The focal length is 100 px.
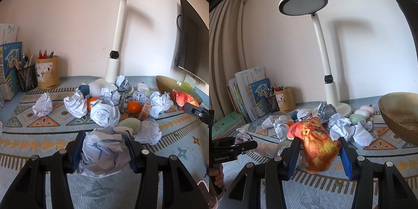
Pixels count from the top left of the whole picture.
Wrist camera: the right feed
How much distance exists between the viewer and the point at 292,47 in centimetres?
42.9

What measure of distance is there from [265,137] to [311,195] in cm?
26.8

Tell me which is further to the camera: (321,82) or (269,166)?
(321,82)

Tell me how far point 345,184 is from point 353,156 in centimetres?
10.0

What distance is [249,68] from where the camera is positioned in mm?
588

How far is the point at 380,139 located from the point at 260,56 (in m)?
0.718

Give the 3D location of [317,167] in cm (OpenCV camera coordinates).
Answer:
(0.3, 6.6, 8.8)

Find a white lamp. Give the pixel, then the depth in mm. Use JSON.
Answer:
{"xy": [331, 94], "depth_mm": 377}

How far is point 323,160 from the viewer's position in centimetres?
8.8

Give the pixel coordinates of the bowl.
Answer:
(405, 136)

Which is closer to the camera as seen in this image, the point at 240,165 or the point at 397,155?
the point at 397,155

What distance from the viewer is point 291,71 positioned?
19.07 inches

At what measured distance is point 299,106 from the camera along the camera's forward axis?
522 mm

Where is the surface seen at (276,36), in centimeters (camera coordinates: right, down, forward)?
(-20.7, -38.1, 43.1)

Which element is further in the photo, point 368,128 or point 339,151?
point 368,128

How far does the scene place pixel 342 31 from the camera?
1.062ft

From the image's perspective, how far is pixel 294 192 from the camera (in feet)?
0.392

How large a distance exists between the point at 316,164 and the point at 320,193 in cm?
8.7

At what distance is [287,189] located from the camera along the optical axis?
0.125 m
